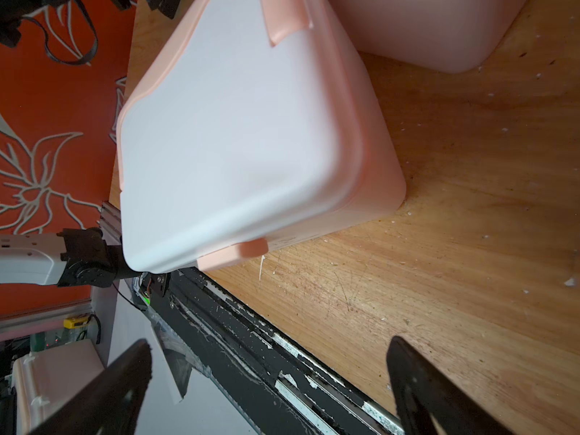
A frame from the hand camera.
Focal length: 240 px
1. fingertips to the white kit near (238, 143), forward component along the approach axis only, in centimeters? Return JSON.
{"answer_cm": 6.1}
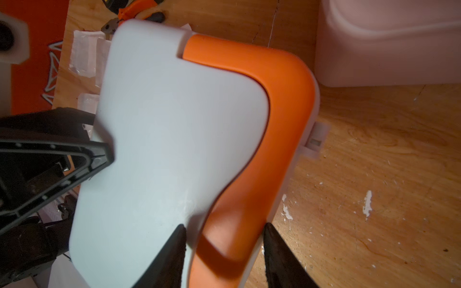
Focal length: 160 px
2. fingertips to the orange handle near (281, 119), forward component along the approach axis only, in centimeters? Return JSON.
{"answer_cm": 1.2}
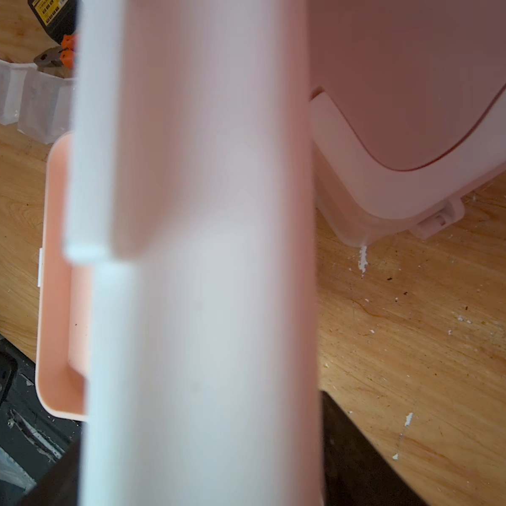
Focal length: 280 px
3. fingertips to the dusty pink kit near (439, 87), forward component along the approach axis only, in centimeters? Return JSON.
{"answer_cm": 9.5}
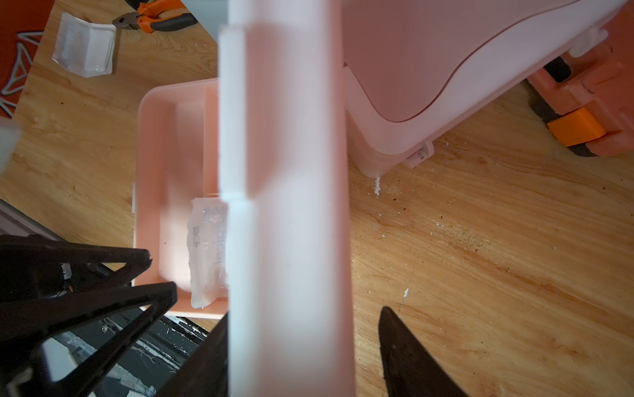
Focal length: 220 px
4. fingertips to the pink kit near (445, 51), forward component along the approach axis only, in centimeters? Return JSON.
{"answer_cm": 12.7}
